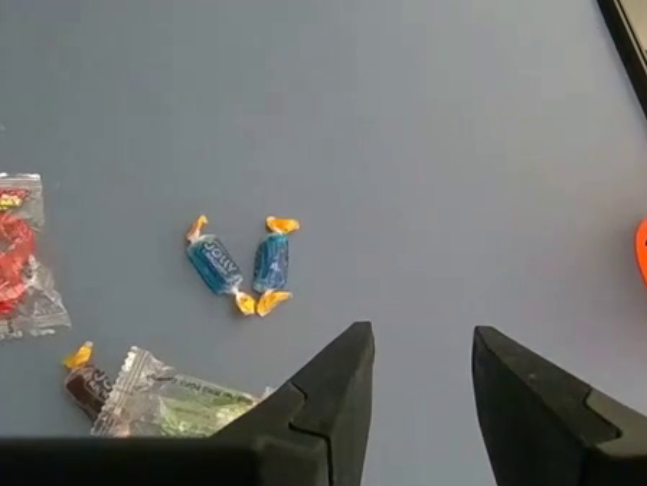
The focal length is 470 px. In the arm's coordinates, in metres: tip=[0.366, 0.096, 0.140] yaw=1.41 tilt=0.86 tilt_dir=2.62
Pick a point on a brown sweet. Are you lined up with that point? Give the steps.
Brown sweet: at (90, 378)
Going straight down, the gripper lands at: (291, 413)
Gap right in the image ≈ -0.091 m
Gap up in the image ≈ 0.009 m
Image right, in the arm's axes = (cos(yaw), sin(yaw)) = (cos(1.41), sin(1.41)) = (0.160, 0.987)
Image up, in the arm's axes = (-sin(yaw), cos(yaw)) = (-0.987, 0.160)
Move = gap right × image right + gap up × image up = -0.091 × (0.160, 0.987) + 0.009 × (-0.987, 0.160) = (-0.023, -0.088) m
New position = tip + move = (0.366, 0.096) + (-0.023, -0.088) = (0.343, 0.008) m
Length of the move = √((-0.023)² + (-0.088)²) = 0.091 m
Lined up (within 0.02 m)? 0.091 ≥ 0.02, so no
